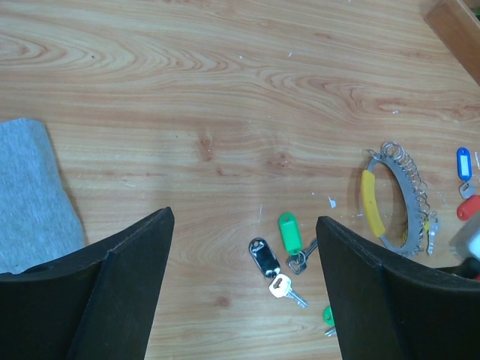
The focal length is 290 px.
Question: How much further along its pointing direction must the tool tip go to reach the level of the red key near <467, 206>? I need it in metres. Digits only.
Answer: 0.163

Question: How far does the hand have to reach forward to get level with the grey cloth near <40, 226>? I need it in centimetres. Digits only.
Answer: 4.9

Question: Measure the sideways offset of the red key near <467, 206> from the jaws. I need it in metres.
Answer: right 0.314

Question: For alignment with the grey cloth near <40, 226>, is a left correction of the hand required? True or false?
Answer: True.

